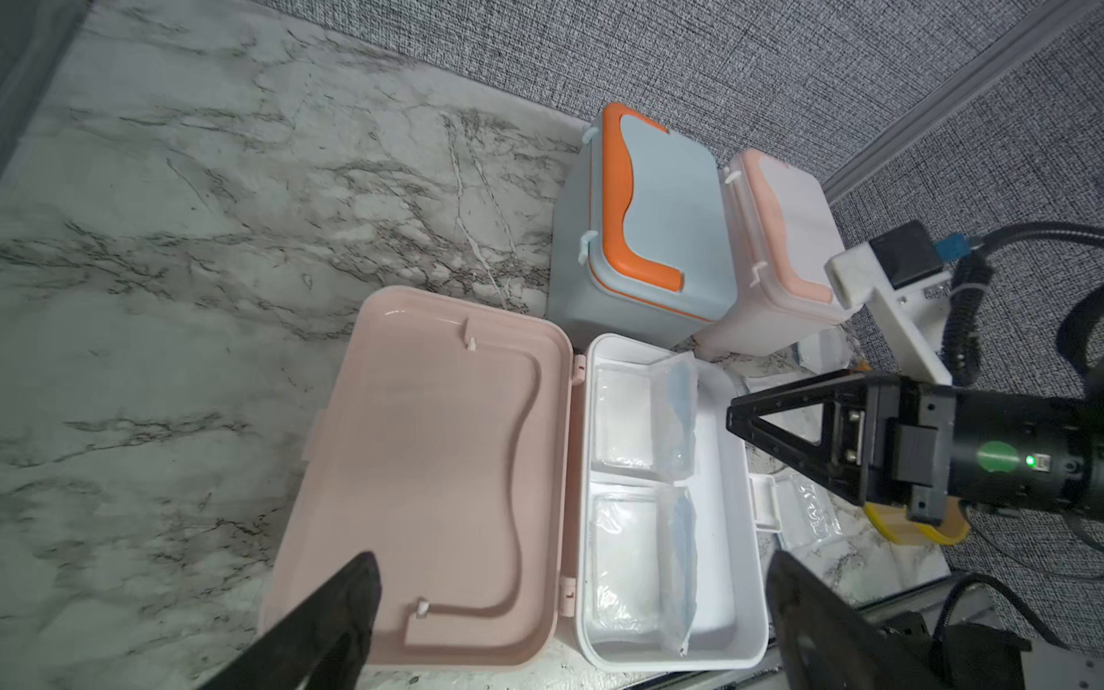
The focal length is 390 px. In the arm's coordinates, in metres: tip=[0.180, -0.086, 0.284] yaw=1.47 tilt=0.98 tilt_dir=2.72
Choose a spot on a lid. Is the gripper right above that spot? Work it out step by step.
Lid: at (434, 470)
Where the gripper would land: (441, 554)
Gap right in the image: about -0.009 m
Gap up in the image: about 0.048 m
Image right, in the arm's axes = (cos(yaw), sin(yaw)) = (cos(1.47), sin(1.47)) = (0.101, 0.995)
Image up, in the arm's axes = (-sin(yaw), cos(yaw)) = (-0.995, 0.101)
Move = gap right * image right + gap up * image up = -0.009 * (0.101, 0.995) + 0.048 * (-0.995, 0.101) = (-0.049, -0.004) m
Target = tip + move = (0.180, -0.086) + (-0.049, -0.004) = (0.131, -0.090) m
Length of the move = sqrt((-0.049)^2 + (-0.004)^2) = 0.049 m
Lined up (within 0.02 m)? 0.049 >= 0.02, so no
